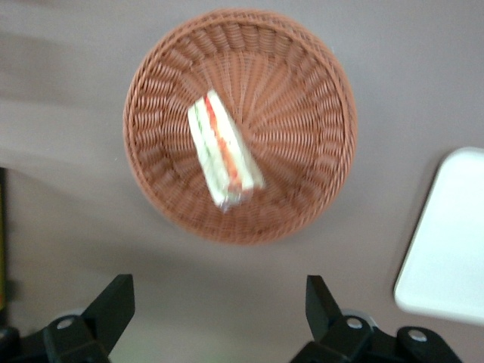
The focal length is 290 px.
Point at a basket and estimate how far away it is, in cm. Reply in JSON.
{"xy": [280, 81], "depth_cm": 38.5}
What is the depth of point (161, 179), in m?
0.413
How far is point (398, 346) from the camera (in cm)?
9.5
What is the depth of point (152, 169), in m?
0.404
